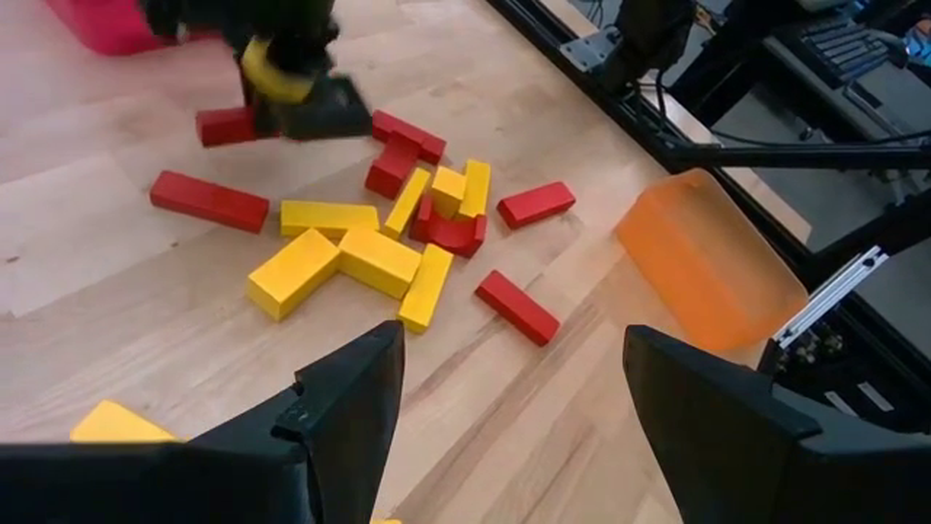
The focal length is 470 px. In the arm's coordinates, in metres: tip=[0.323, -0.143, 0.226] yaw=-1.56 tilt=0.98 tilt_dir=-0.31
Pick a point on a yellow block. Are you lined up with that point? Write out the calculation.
Yellow block: pixel (285, 278)
Spot straight below the gripper: (327, 479)
Gap right in the image ≈ -0.052 m
Gap up in the image ≈ 0.121 m
Image right, in the arm's axes = (cos(yaw), sin(yaw)) = (cos(-1.56), sin(-1.56)) = (0.011, -1.000)
Image up, in the arm's axes = (-sin(yaw), cos(yaw)) = (1.000, 0.011)
Move = gap right × image right + gap up × image up = -0.052 × (0.011, -1.000) + 0.121 × (1.000, 0.011) = (0.120, 0.053) m
New position = tip + move = (0.323, -0.143) + (0.120, 0.053) = (0.443, -0.090) m
Distance to move = √(0.120² + 0.053²) = 0.131 m
Lined up (within 0.02 m)? 0.131 ≥ 0.02, so no
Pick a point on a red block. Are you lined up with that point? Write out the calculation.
Red block: pixel (195, 197)
Spot straight below the gripper: (327, 479)
Gap right in the image ≈ -0.124 m
Gap up in the image ≈ 0.179 m
Image right, in the arm's axes = (cos(yaw), sin(yaw)) = (cos(-1.56), sin(-1.56)) = (0.011, -1.000)
Image up, in the arm's axes = (-sin(yaw), cos(yaw)) = (1.000, 0.011)
Move = gap right × image right + gap up × image up = -0.124 × (0.011, -1.000) + 0.179 × (1.000, 0.011) = (0.178, 0.126) m
New position = tip + move = (0.323, -0.143) + (0.178, 0.126) = (0.501, -0.017) m
Distance to move = √(0.178² + 0.126²) = 0.218 m
Lined up (within 0.02 m)? 0.218 ≥ 0.02, so no
